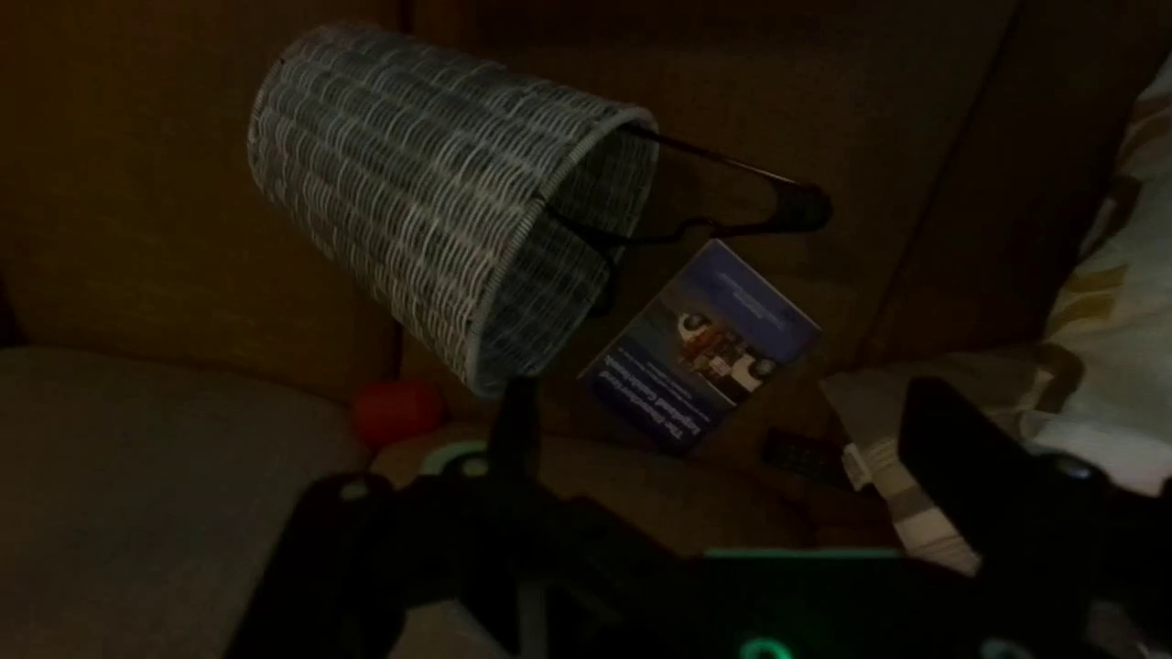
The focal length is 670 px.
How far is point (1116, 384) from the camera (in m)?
0.457
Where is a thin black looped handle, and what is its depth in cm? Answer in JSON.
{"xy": [801, 208], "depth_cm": 60.7}
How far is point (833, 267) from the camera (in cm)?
68.9
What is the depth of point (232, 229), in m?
0.790
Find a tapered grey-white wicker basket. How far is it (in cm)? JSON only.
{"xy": [449, 197], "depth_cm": 50.2}
